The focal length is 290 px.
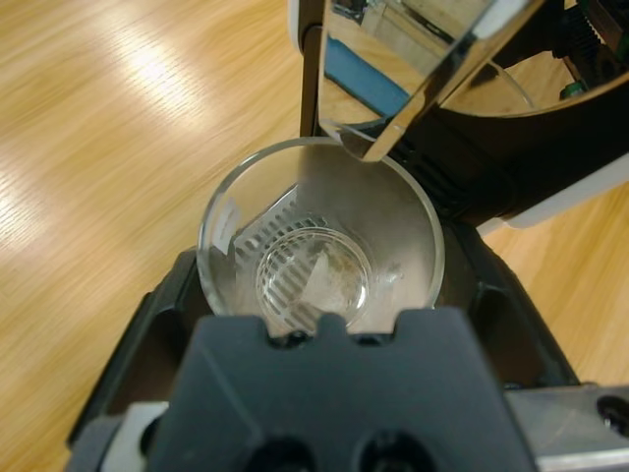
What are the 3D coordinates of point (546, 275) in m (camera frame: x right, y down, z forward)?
(0.169, 0.016, 0.218)

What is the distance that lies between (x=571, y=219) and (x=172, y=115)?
12.71 inches

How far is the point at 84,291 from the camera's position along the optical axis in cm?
17.3

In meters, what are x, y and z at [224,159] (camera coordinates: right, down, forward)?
(-0.069, -0.068, 0.210)

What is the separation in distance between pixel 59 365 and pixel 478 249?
0.712 feet

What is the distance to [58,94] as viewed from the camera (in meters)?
0.208

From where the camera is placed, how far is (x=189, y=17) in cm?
24.3

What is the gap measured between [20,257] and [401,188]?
0.225 metres

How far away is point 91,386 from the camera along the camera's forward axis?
16.0 cm

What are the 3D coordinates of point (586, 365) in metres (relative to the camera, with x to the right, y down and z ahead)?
(0.187, 0.078, 0.202)

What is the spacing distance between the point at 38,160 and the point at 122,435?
0.233m

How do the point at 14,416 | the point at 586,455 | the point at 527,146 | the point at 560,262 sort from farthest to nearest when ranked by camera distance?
the point at 560,262 > the point at 14,416 > the point at 527,146 > the point at 586,455

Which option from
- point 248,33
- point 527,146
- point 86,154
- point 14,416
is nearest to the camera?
point 527,146

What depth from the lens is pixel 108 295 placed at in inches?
6.87

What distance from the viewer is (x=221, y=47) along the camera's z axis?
0.783ft

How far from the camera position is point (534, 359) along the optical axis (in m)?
0.066

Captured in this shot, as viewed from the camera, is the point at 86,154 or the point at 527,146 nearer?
the point at 527,146

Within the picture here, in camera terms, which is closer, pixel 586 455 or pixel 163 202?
pixel 586 455

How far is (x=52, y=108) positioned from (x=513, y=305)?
29.9 cm

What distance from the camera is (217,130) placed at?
8.51 inches

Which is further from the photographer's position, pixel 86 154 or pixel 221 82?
pixel 221 82

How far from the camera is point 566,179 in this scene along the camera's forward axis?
6.9cm

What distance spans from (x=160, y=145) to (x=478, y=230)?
0.210m
